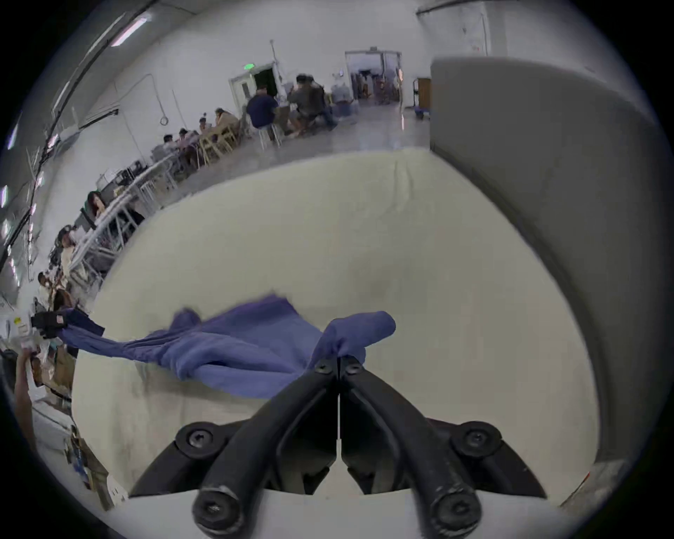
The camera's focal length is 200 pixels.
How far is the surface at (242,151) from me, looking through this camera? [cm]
325.9 cm.

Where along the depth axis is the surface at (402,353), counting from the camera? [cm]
28.2 cm.

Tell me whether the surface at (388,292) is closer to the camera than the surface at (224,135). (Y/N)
Y.

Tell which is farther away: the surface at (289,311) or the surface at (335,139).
The surface at (335,139).

